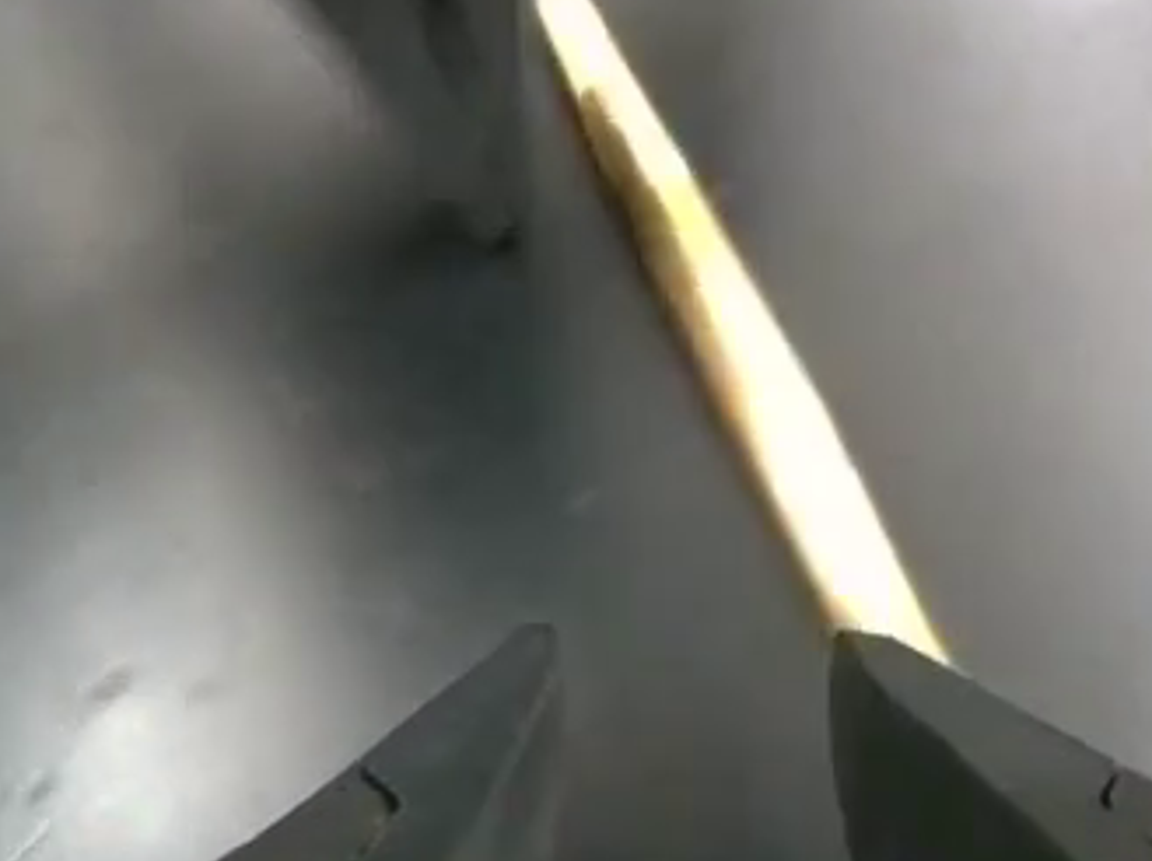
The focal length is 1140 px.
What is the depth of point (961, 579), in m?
0.142
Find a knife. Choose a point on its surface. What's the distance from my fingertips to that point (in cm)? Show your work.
Where the fingertips would meet: pixel (697, 677), depth ≈ 11.0 cm
Knife: pixel (723, 330), depth ≈ 15.1 cm
Forward = object depth - fingertip depth = 15.1 - 11.0 = 4.1 cm
Right of the fingertips ≈ 0.7 cm
Down from the fingertips ≈ -3.9 cm
Total distance = √(forward² + right² + down²) = √(4.1² + 0.7² + (-3.9)²) = 5.7 cm
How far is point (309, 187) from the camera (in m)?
0.158
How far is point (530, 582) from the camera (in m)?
0.139
